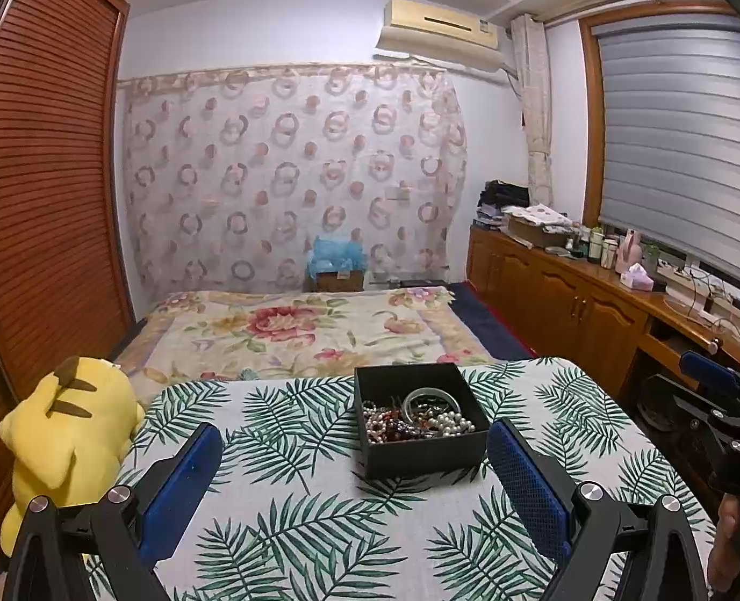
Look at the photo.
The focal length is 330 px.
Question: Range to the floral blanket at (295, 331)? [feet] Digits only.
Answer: 3.9

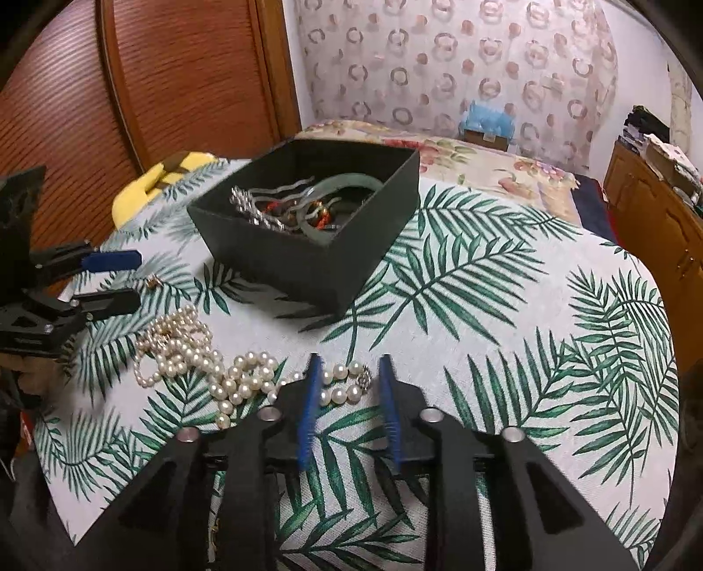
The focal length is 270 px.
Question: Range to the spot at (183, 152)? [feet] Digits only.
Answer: 2.0

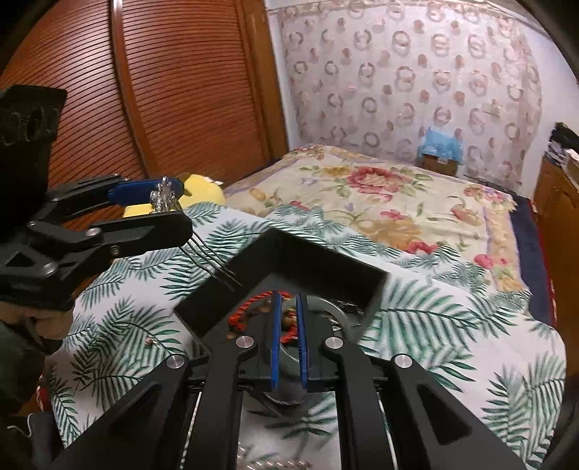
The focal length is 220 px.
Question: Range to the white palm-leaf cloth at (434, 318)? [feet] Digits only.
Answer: 0.6

